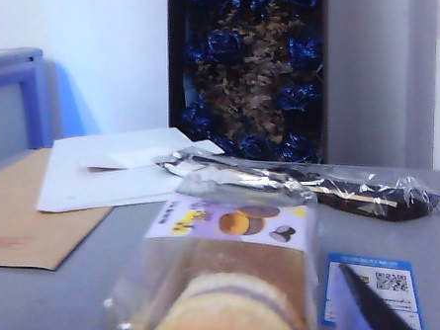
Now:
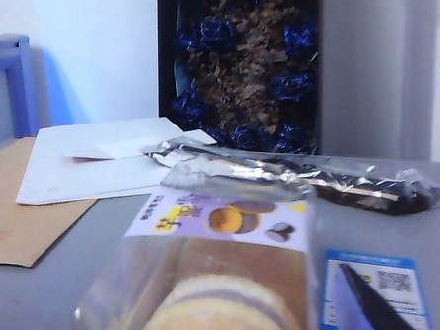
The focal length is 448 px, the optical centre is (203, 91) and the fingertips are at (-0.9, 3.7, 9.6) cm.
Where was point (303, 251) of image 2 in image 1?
[303, 251]
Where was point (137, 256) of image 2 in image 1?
[156, 256]
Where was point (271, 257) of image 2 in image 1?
[275, 256]
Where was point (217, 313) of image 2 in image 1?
[227, 306]
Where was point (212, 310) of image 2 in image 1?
[223, 303]
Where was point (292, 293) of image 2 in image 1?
[293, 289]
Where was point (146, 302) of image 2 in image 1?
[164, 297]
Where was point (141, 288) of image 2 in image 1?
[160, 285]
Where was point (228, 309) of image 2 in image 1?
[237, 303]
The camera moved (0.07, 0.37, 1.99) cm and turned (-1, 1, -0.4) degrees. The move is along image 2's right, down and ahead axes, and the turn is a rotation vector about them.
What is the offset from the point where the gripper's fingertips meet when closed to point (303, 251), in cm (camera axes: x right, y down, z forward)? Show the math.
Same point in image 1: (303, 251)
Lens distortion: small
With the camera's turn undone = (303, 251) rotated by (1, -1, 0.4) degrees = (293, 242)
Shift in x = 293 - 303 = -10 px
Pixels from centre = 293 - 203 = 90 px
Depth = (focal length · move right - pixels from centre · move ahead) / shift = (448 · 0.07 - 90 · 1.99) / (-10) = (31.36 - 179.1) / (-10) = -147.74 / (-10) = 14.8 cm
Right of the camera = (x - centre x) · depth / focal length = (303 - 203) · 14.8 / 448 = 3.3 cm
Down from the camera = (y - centre y) · depth / focal length = (251 - 91) · 14.8 / 448 = 5.3 cm
From the fingertips = (right, down, depth) - fingertips = (3.3, 5.3, 14.8) - (-0.9, 3.7, 9.6) = (4.2, 1.6, 5.2) cm
Would the fingertips close on that exact spot? no
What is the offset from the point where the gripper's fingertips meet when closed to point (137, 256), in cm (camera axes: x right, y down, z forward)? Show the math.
Same point in image 1: (156, 256)
Lens distortion: small
With the camera's turn undone = (156, 256) rotated by (1, -1, 0.4) degrees = (147, 247)
Shift in x = 147 - 137 = 10 px
Pixels from centre = 147 - 203 = -56 px
Depth = (focal length · move right - pixels from centre · move ahead) / shift = (448 · 0.07 - (-56) · 1.99) / 10 = (31.36 - (-111.44)) / 10 = 142.8 / 10 = 14.3 cm
Right of the camera = (x - centre x) · depth / focal length = (137 - 203) · 14.3 / 448 = -2.1 cm
Down from the camera = (y - centre y) · depth / focal length = (256 - 91) · 14.3 / 448 = 5.3 cm
From the fingertips = (right, down, depth) - fingertips = (-2.1, 5.3, 14.3) - (-0.9, 3.7, 9.6) = (-1.2, 1.6, 4.7) cm
Would the fingertips close on that exact spot? no
